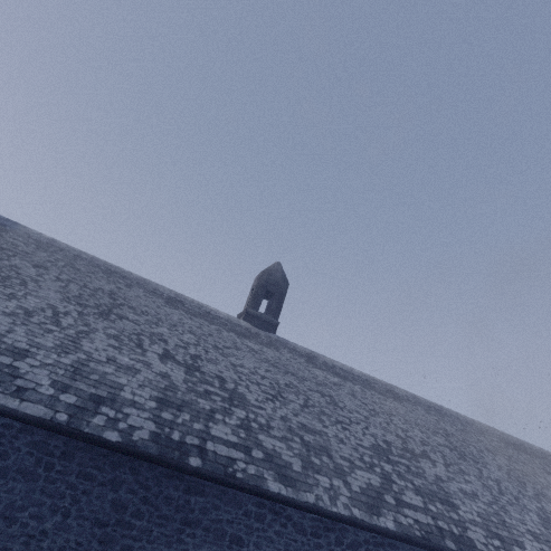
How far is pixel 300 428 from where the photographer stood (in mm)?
11910

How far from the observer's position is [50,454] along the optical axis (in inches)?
301

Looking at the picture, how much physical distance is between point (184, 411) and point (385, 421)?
30.7 ft

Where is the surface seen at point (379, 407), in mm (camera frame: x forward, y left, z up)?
(16376, -4782, -6129)

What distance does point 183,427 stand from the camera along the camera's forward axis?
938 centimetres

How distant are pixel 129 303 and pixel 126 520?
7.85m

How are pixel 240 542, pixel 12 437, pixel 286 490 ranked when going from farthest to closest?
1. pixel 286 490
2. pixel 240 542
3. pixel 12 437

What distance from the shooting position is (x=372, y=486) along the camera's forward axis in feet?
35.7

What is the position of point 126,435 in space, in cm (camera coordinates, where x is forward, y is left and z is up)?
(832, 348, -377)

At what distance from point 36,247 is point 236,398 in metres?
10.0

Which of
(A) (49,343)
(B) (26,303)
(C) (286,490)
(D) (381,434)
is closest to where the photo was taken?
(C) (286,490)

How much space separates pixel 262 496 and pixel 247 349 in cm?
709

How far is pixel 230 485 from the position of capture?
8554mm

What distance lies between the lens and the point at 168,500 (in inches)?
320

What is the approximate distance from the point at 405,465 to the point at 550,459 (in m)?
14.1

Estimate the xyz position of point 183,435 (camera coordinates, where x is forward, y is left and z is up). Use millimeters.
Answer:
(9148, 2361, -4144)

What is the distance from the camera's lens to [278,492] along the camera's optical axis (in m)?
8.94

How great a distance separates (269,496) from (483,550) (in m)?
7.29

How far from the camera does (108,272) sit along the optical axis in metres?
15.4

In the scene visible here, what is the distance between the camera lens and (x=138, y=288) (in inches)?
607

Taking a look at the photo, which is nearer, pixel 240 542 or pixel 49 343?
pixel 240 542

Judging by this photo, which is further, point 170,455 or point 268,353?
point 268,353

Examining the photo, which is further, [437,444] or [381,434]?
[437,444]
